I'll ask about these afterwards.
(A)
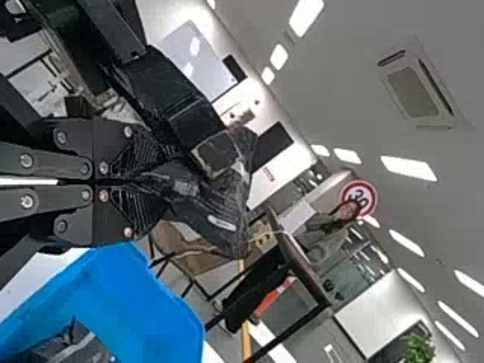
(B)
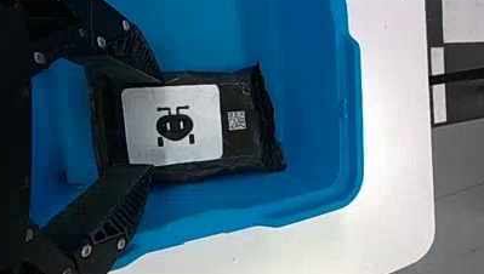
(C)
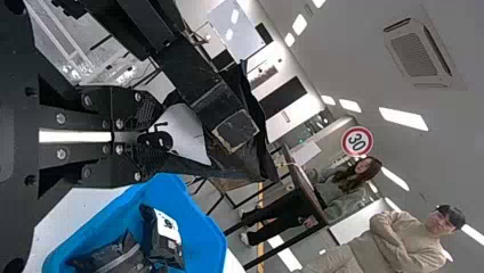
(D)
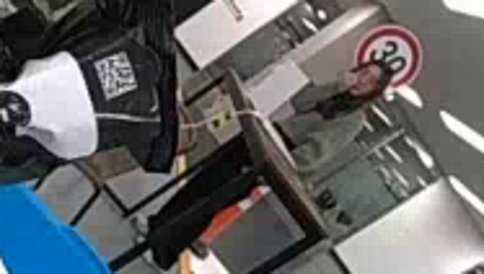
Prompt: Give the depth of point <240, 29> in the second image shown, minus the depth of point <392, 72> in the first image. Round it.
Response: -280 centimetres

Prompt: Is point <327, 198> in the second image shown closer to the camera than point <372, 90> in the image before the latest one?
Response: Yes

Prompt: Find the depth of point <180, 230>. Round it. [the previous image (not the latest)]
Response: Approximately 55 centimetres

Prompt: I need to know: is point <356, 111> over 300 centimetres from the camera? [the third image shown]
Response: Yes

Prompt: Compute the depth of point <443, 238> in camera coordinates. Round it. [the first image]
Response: Approximately 416 centimetres

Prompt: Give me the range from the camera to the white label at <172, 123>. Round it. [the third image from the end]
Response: Approximately 20 centimetres

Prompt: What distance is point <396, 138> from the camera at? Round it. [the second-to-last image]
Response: Approximately 433 centimetres

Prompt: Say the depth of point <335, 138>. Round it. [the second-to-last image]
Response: Approximately 534 centimetres

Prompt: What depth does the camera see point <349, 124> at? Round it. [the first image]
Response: Approximately 456 centimetres

